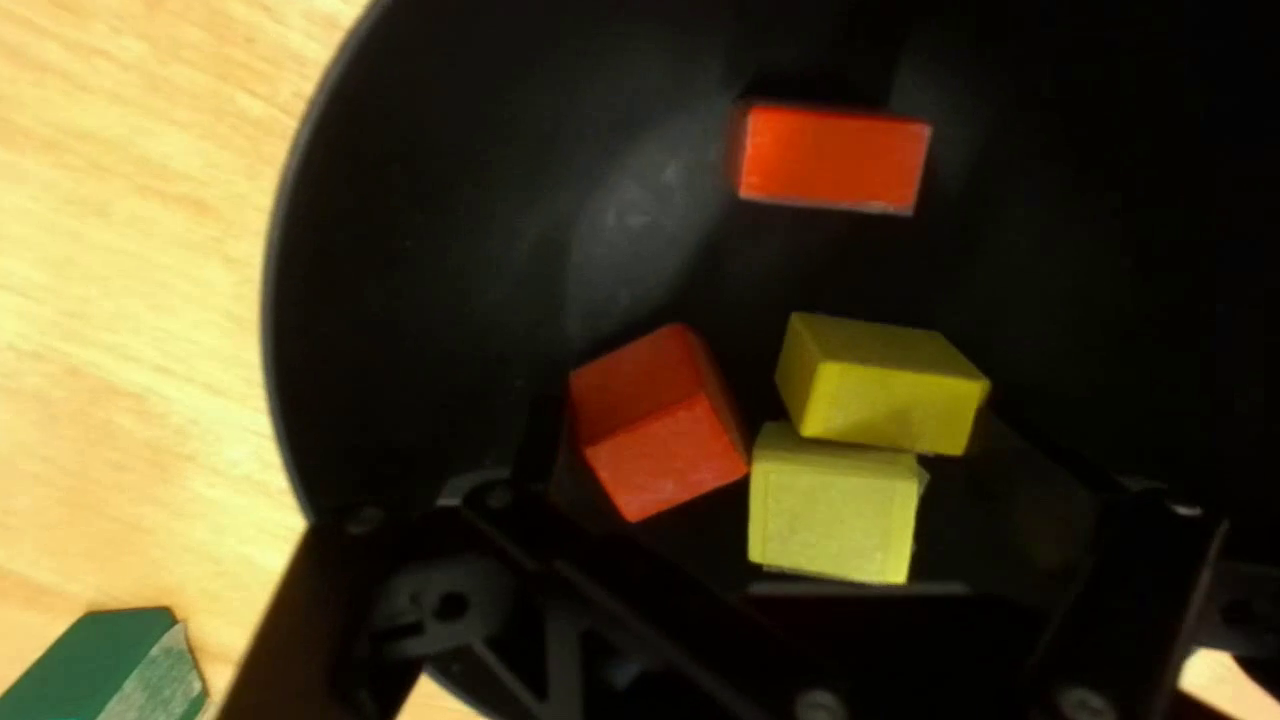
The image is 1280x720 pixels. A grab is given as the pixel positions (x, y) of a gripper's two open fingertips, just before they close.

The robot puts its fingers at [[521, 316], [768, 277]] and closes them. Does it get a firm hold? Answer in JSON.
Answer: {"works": false, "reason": "misses"}

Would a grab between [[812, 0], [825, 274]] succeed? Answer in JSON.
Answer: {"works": true}

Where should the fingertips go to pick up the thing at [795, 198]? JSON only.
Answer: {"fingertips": [[796, 242], [827, 42]]}

